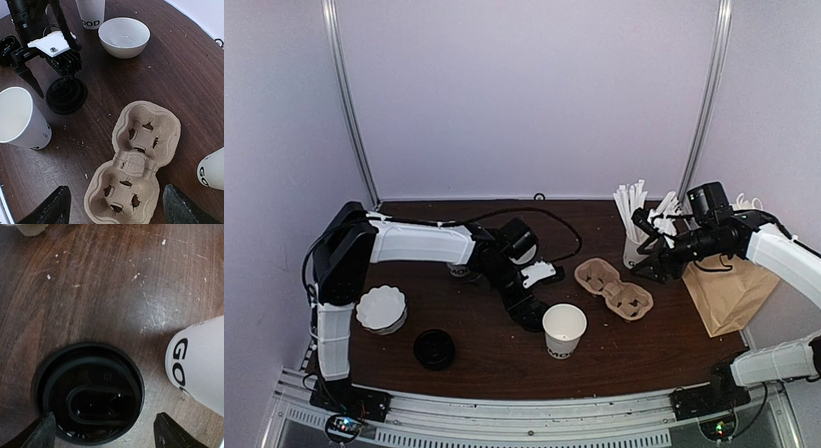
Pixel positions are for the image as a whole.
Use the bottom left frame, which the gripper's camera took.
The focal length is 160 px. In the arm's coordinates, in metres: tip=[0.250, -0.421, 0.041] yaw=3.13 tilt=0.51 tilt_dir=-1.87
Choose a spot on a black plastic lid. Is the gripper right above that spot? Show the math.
Black plastic lid: pixel (90, 392)
Spot straight below the gripper: (102, 414)
Offset right in the image ~ -0.009 m
Offset up in the image ~ 0.018 m
Image right, in the arm's axes = (cos(yaw), sin(yaw)) = (cos(3.13), sin(3.13)) = (-1.000, 0.012)
Image up, in the arm's axes = (-sin(yaw), cos(yaw)) = (-0.012, -1.000)
Move = offset right * image right + offset up * image up = -0.009 * (-1.000, 0.012) + 0.018 * (-0.012, -1.000) = (0.009, -0.018) m
Target = tip + move = (0.250, -0.421) + (0.009, -0.018) = (0.259, -0.439) m
Length of the move = sqrt(0.009**2 + (-0.018)**2) = 0.02012 m
Lined up (within 0.02 m)? 0.02012 >= 0.02, so no
